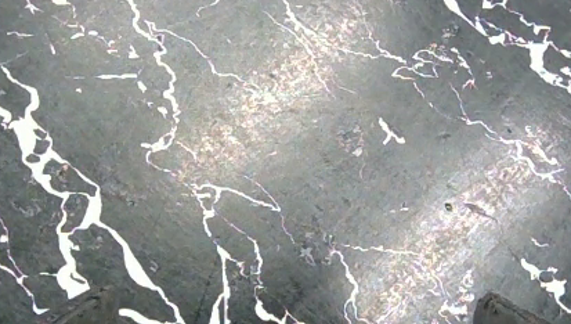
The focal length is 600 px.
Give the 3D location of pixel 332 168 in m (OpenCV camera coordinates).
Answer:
(0.022, 0.003, 0.280)

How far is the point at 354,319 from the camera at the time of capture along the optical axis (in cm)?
27.2

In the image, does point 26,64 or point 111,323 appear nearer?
point 111,323

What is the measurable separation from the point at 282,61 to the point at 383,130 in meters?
0.057

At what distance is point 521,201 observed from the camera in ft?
0.922

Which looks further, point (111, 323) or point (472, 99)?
point (472, 99)

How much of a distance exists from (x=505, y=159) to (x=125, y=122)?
17.8 centimetres

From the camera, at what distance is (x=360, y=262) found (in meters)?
0.275

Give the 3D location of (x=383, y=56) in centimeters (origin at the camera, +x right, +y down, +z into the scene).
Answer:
(4.6, -4.9, 28.7)

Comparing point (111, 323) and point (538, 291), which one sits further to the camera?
point (538, 291)

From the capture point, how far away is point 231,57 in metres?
0.284

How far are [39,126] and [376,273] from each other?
0.168m

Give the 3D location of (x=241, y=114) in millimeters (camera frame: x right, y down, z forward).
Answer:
(-20, -21, 281)

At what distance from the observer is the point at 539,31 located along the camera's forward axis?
29.1 centimetres

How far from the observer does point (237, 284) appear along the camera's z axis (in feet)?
0.890

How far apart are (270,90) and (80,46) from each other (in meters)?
0.088

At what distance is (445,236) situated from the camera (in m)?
0.278

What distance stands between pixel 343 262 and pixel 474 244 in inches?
2.49

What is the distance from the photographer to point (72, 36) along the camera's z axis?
28.2 cm

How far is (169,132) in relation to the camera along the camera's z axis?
0.914 ft

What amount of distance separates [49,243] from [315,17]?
0.526ft
